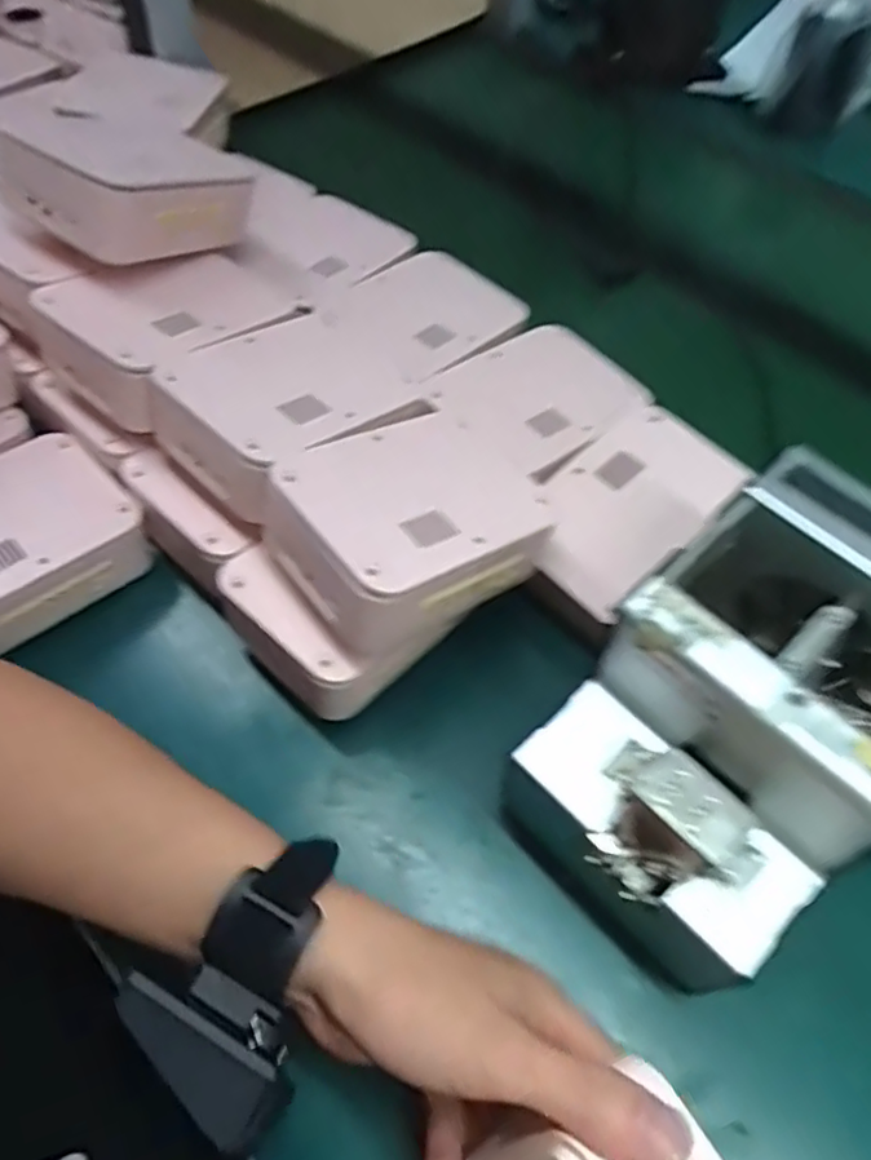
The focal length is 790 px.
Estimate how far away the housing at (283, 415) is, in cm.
45.8
